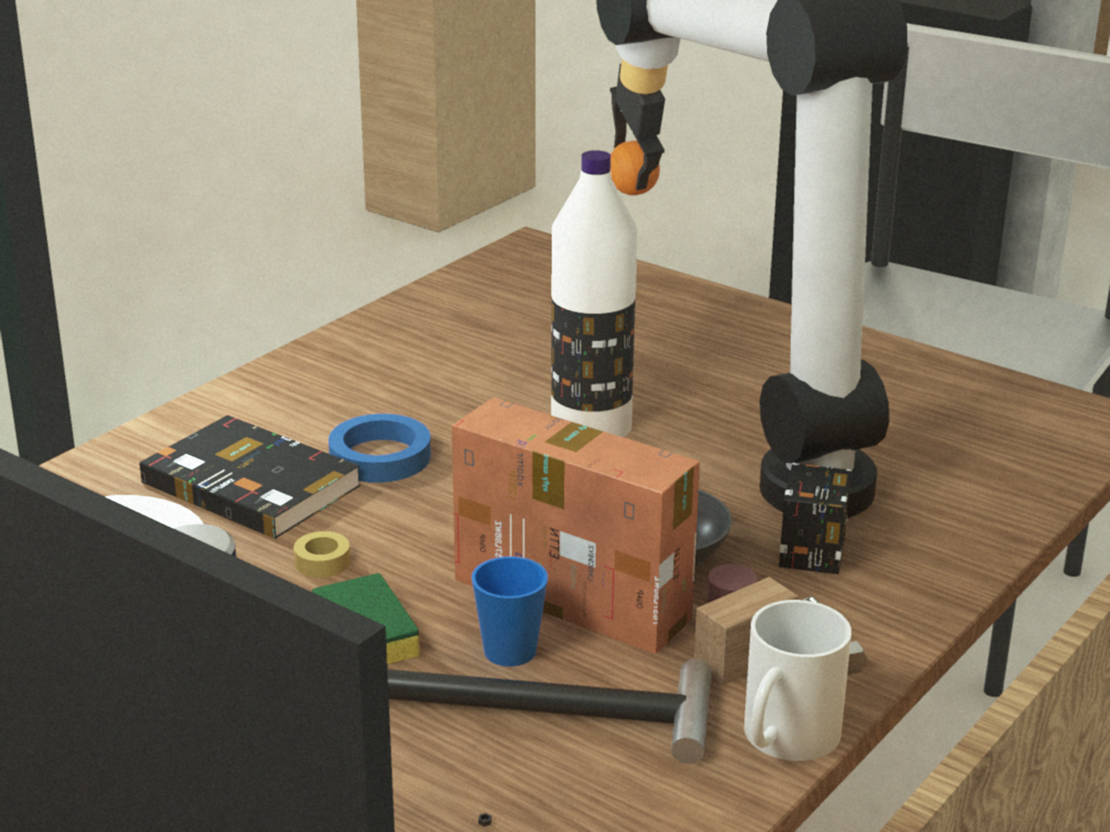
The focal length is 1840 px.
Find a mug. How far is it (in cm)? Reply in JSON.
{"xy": [795, 684], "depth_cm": 147.2}
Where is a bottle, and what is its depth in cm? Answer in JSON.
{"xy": [594, 302], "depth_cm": 189.6}
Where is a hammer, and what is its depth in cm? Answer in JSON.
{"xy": [575, 700], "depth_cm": 154.4}
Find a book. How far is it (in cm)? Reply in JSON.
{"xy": [250, 475], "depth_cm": 186.4}
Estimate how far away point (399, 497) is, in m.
1.875
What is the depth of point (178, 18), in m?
5.799
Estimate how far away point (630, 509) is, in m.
1.585
